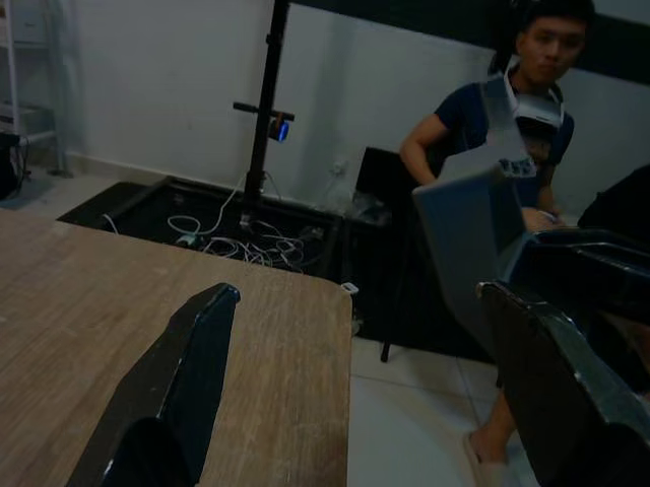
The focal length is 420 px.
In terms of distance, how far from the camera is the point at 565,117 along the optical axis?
1202 millimetres

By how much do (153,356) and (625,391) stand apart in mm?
80

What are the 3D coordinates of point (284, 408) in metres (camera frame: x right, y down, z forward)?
(-0.026, 0.100, 0.246)

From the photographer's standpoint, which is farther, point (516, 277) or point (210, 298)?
point (516, 277)

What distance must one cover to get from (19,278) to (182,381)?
11.86 inches

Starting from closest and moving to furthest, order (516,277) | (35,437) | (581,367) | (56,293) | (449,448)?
(581,367) < (516,277) < (35,437) < (56,293) < (449,448)

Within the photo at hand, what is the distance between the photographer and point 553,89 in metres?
1.171

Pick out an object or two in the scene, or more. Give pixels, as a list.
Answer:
- held bracket [466,238]

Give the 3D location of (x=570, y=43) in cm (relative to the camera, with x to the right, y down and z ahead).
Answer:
(62.0, -51.2, 104.7)

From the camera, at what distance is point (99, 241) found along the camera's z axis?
36.3cm

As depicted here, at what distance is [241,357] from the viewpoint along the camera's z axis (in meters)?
0.276

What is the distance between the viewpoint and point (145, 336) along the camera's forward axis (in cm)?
27.4

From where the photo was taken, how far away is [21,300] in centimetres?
27.8

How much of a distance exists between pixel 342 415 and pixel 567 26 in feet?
3.828

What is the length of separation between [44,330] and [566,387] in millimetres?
293

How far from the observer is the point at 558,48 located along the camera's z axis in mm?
1048

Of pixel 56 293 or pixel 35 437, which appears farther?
pixel 56 293

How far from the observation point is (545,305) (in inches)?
3.32
